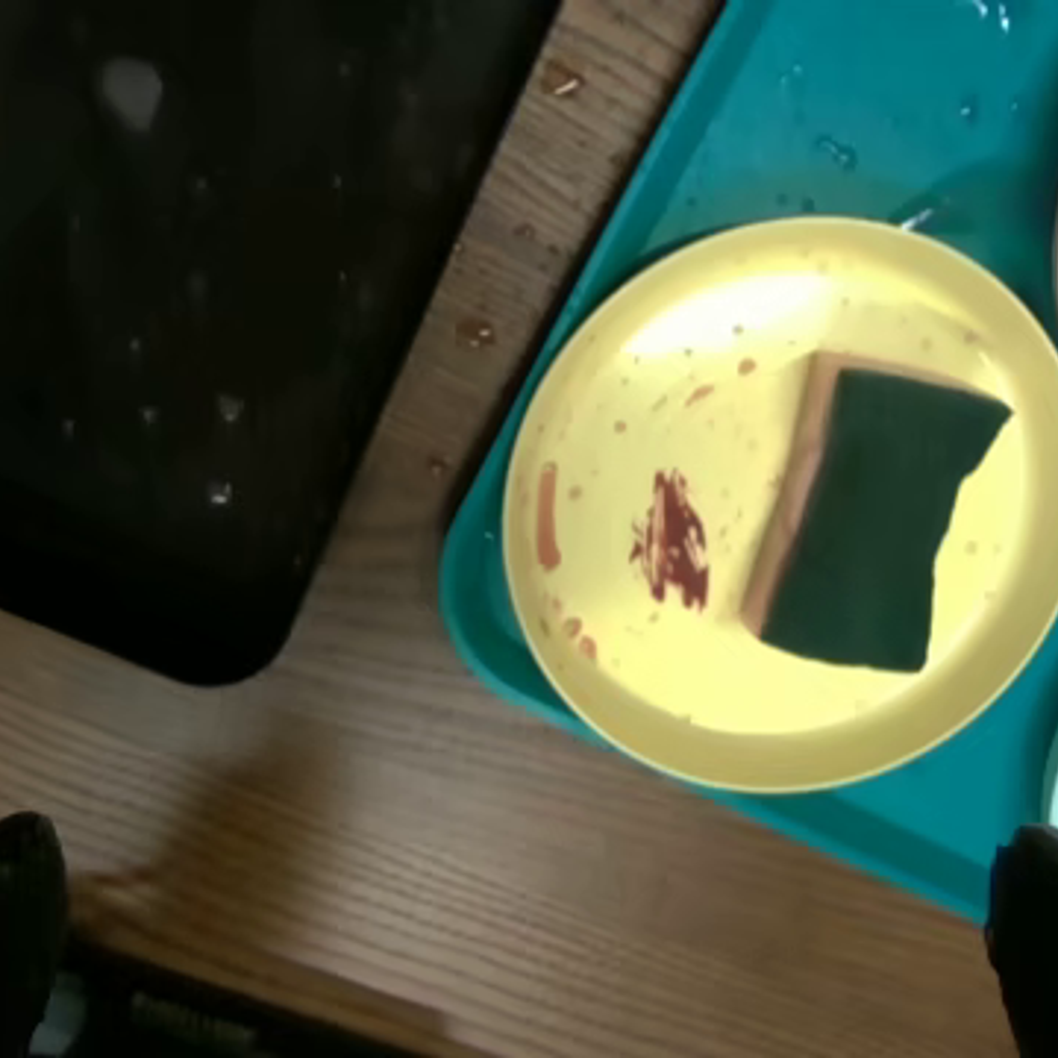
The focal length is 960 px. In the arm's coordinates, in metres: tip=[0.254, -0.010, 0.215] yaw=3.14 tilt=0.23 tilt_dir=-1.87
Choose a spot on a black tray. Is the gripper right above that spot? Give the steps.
Black tray: at (72, 218)
Where the gripper would land: (480, 478)
Offset right in the picture ≈ -0.122 m
Offset up in the picture ≈ 0.079 m
Picture right, in the arm's axes = (cos(yaw), sin(yaw)) = (cos(3.14), sin(3.14)) = (-1.000, 0.002)
Picture up, in the arm's axes = (-sin(yaw), cos(yaw)) = (-0.002, -1.000)
Move = offset right * picture right + offset up * picture up = -0.122 * (-1.000, 0.002) + 0.079 * (-0.002, -1.000) = (0.122, -0.079) m
New position = tip + move = (0.254, -0.010) + (0.122, -0.079) = (0.376, -0.089) m
Distance to move = sqrt(0.122^2 + (-0.079)^2) = 0.145 m
Lined up (within 0.02 m)? 0.145 >= 0.02, so no
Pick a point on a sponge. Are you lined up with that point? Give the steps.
Sponge: at (894, 430)
Where the gripper would land: (480, 478)
Offset right in the picture ≈ 0.123 m
Offset up in the picture ≈ 0.019 m
Picture right, in the arm's axes = (cos(yaw), sin(yaw)) = (cos(3.14), sin(3.14)) = (-1.000, 0.002)
Picture up, in the arm's axes = (-sin(yaw), cos(yaw)) = (-0.002, -1.000)
Move = offset right * picture right + offset up * picture up = 0.123 * (-1.000, 0.002) + 0.019 * (-0.002, -1.000) = (-0.123, -0.019) m
New position = tip + move = (0.254, -0.010) + (-0.123, -0.019) = (0.131, -0.029) m
Distance to move = sqrt((-0.123)^2 + (-0.019)^2) = 0.124 m
Lined up (within 0.02 m)? 0.124 >= 0.02, so no
